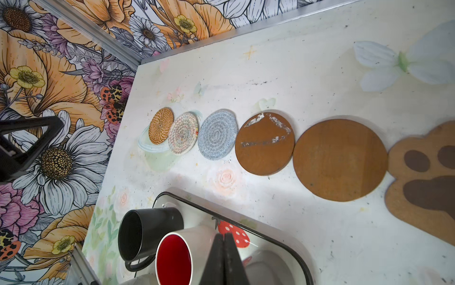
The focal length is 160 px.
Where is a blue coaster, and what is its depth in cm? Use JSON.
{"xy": [218, 130], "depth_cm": 35.5}
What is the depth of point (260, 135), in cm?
29.3
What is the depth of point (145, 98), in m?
0.572
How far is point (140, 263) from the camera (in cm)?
33.8
